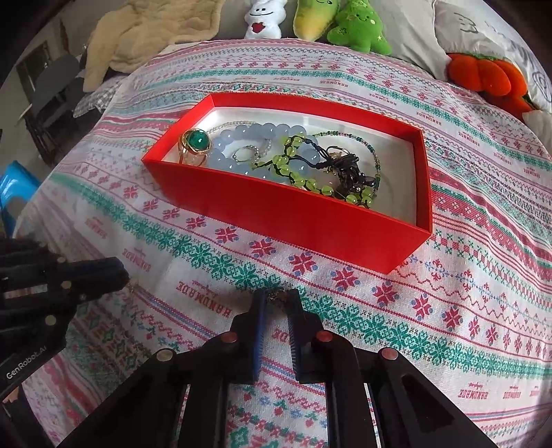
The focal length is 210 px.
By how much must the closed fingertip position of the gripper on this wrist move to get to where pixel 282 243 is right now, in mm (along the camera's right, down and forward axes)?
(3, -36, 11)

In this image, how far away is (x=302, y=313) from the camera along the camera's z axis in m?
0.09

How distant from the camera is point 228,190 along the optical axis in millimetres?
112

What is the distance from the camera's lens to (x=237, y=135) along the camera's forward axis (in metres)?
0.14

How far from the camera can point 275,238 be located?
0.465 ft

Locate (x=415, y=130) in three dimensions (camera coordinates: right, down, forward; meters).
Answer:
(0.098, -0.079, 0.110)

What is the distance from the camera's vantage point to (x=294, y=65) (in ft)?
0.84

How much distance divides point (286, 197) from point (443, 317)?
12.8 centimetres

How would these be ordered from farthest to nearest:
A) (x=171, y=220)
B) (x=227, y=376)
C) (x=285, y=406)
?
1. (x=171, y=220)
2. (x=285, y=406)
3. (x=227, y=376)

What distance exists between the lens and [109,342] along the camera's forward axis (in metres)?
0.11

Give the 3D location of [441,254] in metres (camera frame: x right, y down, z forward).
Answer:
(0.122, 0.009, 0.123)

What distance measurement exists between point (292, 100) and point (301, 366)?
168mm

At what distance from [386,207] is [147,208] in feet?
0.61

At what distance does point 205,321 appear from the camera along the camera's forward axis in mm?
119

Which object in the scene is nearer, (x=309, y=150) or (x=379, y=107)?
(x=309, y=150)

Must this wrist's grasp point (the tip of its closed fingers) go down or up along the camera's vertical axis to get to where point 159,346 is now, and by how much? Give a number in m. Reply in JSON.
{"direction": "down", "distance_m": 0.031}

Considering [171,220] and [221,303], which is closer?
[221,303]

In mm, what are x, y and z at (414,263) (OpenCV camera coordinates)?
(95, 15, 124)

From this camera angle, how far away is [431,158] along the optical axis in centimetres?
15.9

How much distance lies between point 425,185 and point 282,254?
9.7 cm

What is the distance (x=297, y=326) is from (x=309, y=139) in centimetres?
10.7

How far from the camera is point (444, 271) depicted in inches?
4.62

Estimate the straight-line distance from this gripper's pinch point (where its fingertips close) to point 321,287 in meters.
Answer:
0.03

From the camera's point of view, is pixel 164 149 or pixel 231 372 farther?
pixel 164 149

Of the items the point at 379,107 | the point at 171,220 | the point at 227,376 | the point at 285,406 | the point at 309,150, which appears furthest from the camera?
the point at 379,107

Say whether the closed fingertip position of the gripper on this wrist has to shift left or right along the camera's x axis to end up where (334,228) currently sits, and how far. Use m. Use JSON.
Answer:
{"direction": "right", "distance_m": 0.028}

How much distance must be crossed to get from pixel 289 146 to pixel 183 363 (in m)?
0.12
